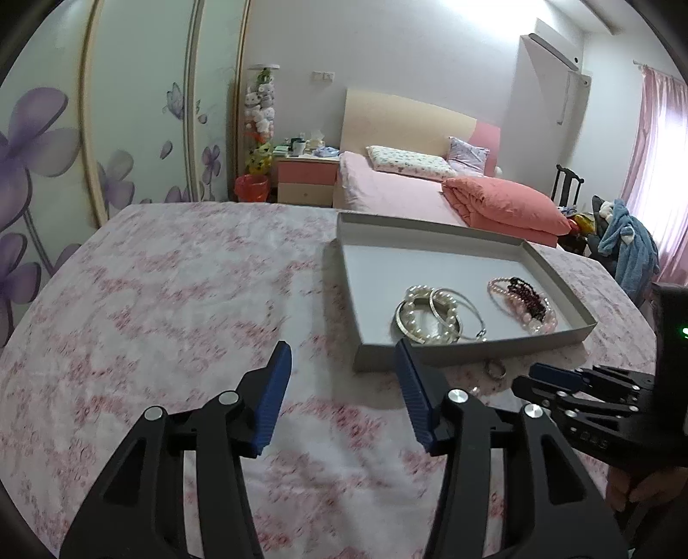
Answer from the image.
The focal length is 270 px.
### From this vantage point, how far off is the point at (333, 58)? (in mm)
Around 1574 mm

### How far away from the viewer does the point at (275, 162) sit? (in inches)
Around 75.1 in

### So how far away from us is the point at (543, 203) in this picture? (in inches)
Around 45.2 in

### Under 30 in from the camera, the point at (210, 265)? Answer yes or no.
Yes

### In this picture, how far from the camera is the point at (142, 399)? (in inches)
Around 5.5 in

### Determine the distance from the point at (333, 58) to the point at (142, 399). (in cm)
Around 234.9 cm

